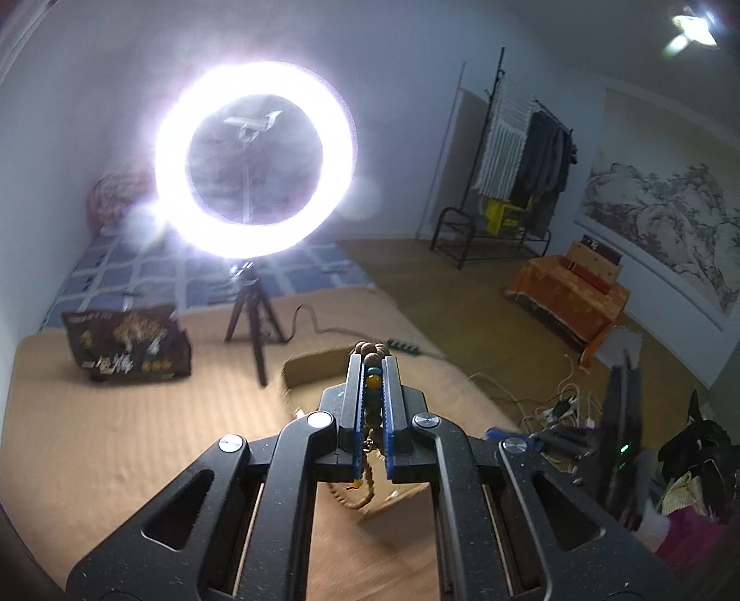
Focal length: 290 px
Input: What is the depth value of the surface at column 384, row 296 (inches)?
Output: Around 30.6 in
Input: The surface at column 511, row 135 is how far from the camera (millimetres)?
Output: Around 1702 mm
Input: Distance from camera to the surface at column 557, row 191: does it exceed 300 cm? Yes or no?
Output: No
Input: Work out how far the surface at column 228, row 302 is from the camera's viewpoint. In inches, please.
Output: Around 24.5 in
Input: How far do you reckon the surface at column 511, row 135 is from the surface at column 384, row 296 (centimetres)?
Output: Around 180.9 cm
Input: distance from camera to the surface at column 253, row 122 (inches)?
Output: Around 10.7 in
